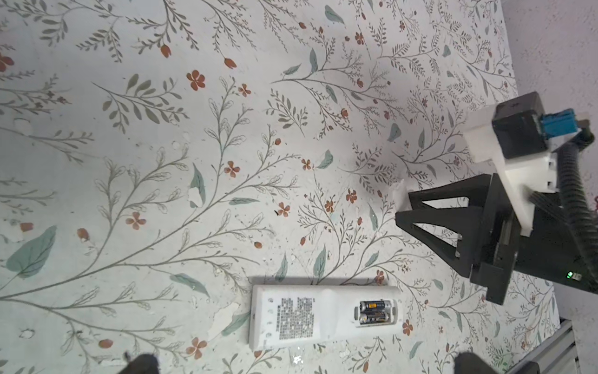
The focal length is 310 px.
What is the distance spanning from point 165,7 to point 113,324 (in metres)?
0.243

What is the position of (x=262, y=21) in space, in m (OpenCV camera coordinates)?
(-0.038, -0.163, 0.331)

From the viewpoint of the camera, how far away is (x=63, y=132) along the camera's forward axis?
22.3cm

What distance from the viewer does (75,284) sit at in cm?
21.3

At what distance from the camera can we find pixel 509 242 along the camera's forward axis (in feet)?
0.745

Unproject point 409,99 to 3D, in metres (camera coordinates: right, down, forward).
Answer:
(0.162, -0.121, 0.454)

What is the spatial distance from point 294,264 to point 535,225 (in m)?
0.207

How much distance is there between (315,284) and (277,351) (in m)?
0.068

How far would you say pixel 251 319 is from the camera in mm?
267

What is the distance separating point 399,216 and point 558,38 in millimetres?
676

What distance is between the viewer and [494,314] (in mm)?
493

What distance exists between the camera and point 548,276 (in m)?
0.238

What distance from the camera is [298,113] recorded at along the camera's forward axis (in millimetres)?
338

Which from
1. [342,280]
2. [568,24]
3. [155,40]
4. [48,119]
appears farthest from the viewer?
[568,24]

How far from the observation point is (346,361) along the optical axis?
32.0 cm

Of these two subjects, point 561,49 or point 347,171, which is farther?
point 561,49

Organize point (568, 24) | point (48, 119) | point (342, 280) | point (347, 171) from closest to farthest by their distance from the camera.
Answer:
point (48, 119) < point (342, 280) < point (347, 171) < point (568, 24)

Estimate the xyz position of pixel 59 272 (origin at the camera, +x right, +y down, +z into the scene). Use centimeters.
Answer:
(-15.6, 5.2, 20.9)

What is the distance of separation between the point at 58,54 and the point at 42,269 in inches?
5.54

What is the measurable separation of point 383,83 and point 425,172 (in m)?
0.134

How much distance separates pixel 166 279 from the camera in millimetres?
242

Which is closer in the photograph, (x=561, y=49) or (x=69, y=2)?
(x=69, y=2)
